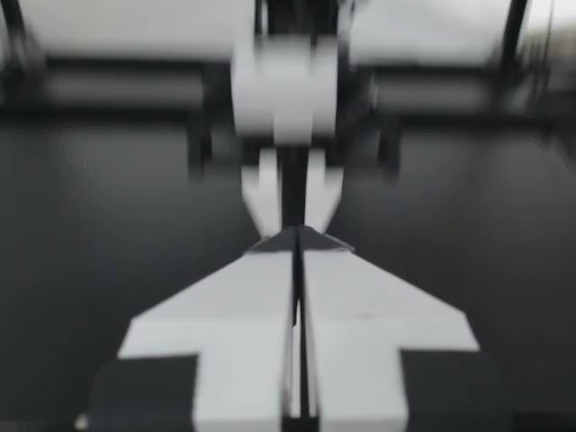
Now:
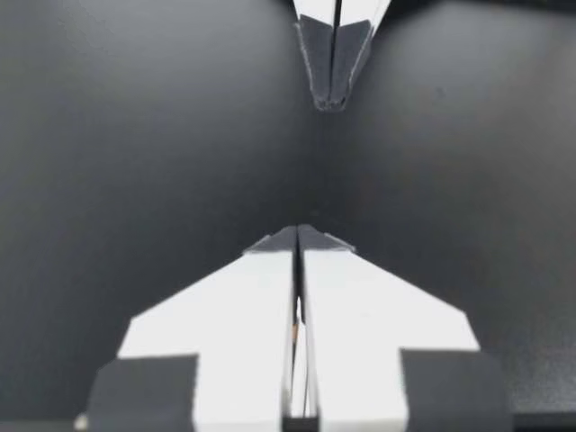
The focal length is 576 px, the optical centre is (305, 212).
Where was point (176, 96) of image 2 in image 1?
[176, 199]
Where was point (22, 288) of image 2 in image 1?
[64, 340]
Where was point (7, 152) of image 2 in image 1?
[48, 248]
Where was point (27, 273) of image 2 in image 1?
[67, 329]
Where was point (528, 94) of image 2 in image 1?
[446, 175]
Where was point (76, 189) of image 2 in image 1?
[103, 268]
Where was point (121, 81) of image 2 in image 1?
[134, 192]
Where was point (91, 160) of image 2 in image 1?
[113, 248]
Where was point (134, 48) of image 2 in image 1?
[142, 169]
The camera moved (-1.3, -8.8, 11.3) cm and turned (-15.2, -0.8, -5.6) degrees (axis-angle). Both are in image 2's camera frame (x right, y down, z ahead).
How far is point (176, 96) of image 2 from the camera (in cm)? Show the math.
Match in image 1: (176, 199)
Lens distortion: small
Corrected for the turn = (176, 199) rotated by (15.2, 0.8, 5.6) degrees = (188, 29)
Parallax in y = 29 − 96 = -67 px
Pixels from centre = 29 − 212 = -183 px
Depth = (focal length × move down − pixels from centre × move ahead) ÷ parallax = (576 × (-8.8) − (-183) × 11.3) ÷ (-67) = (-5068.8 − (-2067.9)) ÷ (-67) = -3000.9 ÷ (-67) = 44.8 cm
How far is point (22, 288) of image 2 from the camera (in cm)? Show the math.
Match in image 1: (64, 340)
Lens distortion: small
Corrected for the turn = (64, 340) rotated by (15.2, 0.8, 5.6) degrees = (74, 162)
Parallax in y = 162 − 288 = -126 px
Pixels from centre = 162 − 212 = -50 px
Depth = (focal length × move down − pixels from centre × move ahead) ÷ parallax = (576 × (-8.8) − (-50) × 11.3) ÷ (-126) = (-5068.8 − (-565)) ÷ (-126) = -4503.8 ÷ (-126) = 35.7 cm
